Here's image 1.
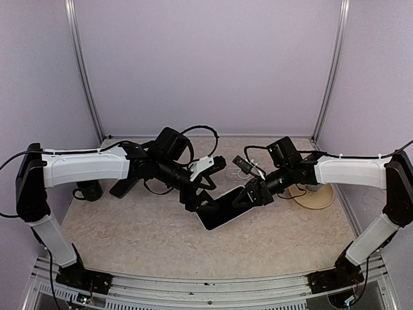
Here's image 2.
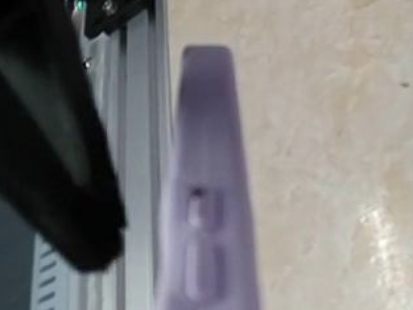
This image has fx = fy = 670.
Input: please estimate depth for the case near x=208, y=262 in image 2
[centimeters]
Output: 7.3 centimeters.
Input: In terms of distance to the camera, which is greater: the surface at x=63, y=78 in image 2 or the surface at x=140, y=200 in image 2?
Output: The surface at x=140, y=200 in image 2.
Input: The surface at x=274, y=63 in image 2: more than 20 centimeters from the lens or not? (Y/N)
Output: Y.
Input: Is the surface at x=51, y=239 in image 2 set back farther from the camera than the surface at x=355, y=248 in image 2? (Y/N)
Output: N.
